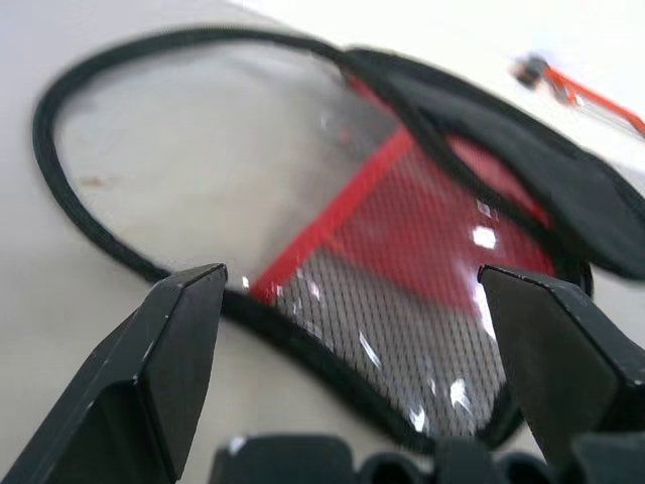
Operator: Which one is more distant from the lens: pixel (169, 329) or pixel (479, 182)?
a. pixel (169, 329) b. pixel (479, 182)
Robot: b
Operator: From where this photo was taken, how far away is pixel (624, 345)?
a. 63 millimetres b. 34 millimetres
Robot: a
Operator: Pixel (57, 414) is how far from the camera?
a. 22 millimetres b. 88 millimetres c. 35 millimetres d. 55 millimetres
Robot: d
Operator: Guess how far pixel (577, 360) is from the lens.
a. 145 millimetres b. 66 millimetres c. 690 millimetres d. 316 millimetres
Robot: b
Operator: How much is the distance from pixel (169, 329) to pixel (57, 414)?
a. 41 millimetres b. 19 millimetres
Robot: b
